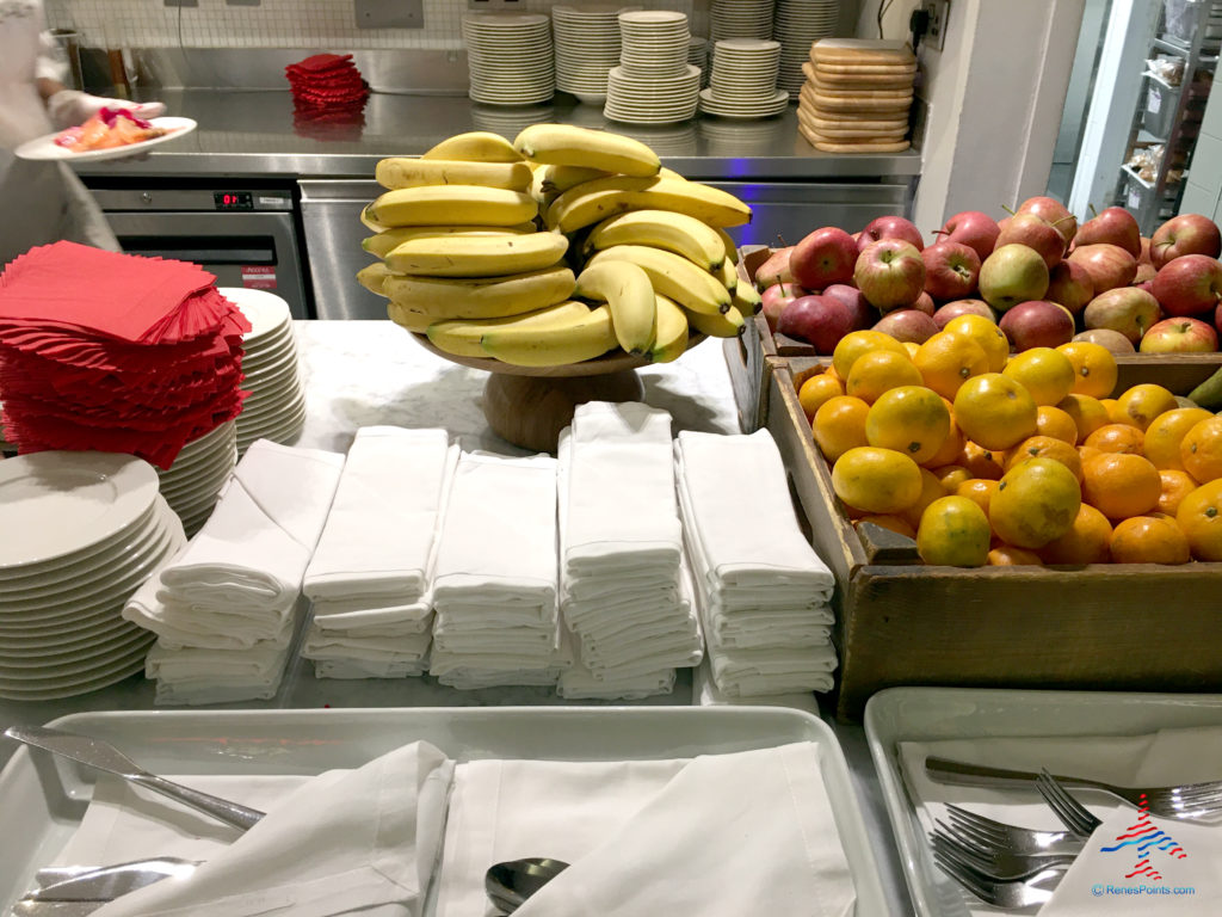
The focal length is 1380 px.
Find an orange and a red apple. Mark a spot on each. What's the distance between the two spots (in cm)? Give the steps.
Orange: at (1034, 503), depth ~ 100.8 cm
Red apple: at (1037, 324), depth ~ 129.6 cm
Gap across the image ~ 18.3 cm
Depth gap = 129.6 - 100.8 = 28.8 cm
Distance = sqrt(gap across the image**2 + depth gap**2) = sqrt(18.3**2 + 28.8**2) = 34.1 cm
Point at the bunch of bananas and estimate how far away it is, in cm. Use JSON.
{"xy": [555, 250], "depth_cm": 129.2}
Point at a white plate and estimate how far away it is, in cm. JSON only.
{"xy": [96, 155], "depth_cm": 185.2}
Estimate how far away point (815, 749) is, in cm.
97.5
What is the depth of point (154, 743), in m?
0.999
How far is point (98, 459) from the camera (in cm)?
111.5
